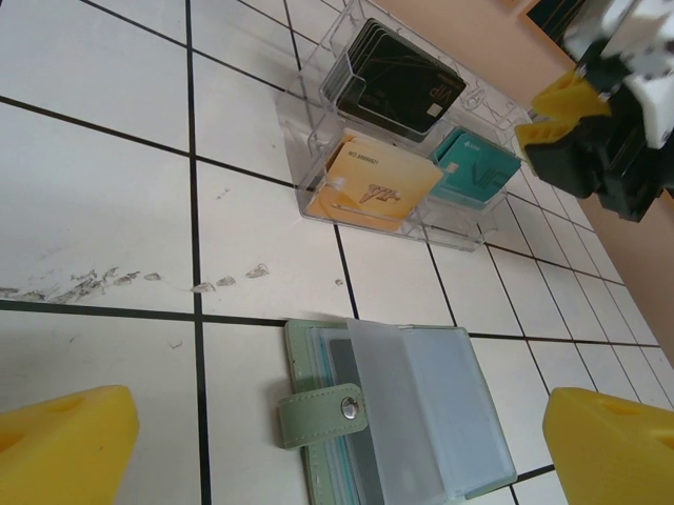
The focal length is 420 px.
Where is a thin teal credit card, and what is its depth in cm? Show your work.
Position in the image: (478, 167)
Edges: (459, 193), (486, 142)
Apparent size = sqrt((486 - 459)^2 + (193 - 142)^2) = 58 px
Physical size: about 4.8 cm
Distance = focal length * physical size / apparent size = 420 * 4.8 / 58 = 34.8 cm
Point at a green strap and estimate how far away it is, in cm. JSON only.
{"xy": [314, 418], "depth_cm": 18.3}
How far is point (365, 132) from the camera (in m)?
0.285
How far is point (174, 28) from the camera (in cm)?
28.7
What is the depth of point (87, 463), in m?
0.078
